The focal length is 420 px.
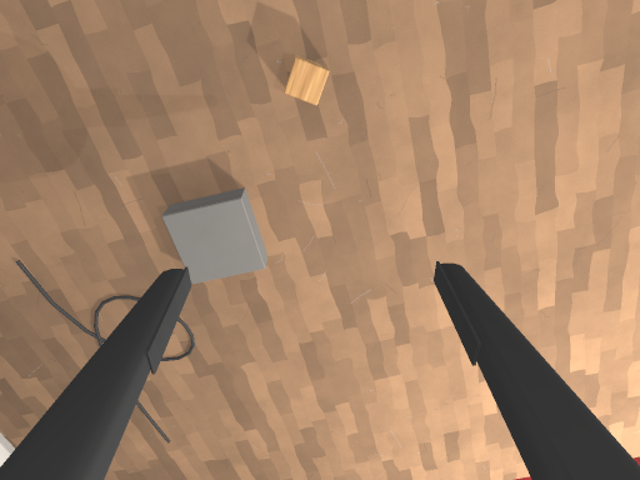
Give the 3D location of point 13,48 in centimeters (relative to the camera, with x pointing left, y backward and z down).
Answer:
(22.7, -30.8, -14.2)

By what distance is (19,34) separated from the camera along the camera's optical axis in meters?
0.304

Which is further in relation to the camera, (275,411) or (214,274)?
(275,411)

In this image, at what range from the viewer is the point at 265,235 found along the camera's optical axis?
0.386 m

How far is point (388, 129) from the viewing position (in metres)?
0.343

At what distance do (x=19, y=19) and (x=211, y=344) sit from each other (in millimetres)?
322

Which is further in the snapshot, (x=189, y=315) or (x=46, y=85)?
(x=189, y=315)

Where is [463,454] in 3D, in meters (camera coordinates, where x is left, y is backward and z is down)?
(-0.186, -0.541, 0.279)

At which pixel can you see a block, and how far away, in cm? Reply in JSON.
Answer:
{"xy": [306, 80], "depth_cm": 30.0}

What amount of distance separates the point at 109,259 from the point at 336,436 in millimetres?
340

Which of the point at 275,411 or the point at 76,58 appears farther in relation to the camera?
the point at 275,411

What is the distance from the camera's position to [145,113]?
332 mm

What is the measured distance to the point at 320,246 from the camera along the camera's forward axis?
393 mm

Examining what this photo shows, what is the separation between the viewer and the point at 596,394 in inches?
19.53

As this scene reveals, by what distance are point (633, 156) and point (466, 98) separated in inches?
6.35

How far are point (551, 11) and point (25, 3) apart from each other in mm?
380

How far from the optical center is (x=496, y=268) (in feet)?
1.343

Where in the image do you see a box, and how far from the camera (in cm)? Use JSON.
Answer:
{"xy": [216, 235], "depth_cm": 35.6}

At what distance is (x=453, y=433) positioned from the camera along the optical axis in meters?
0.521
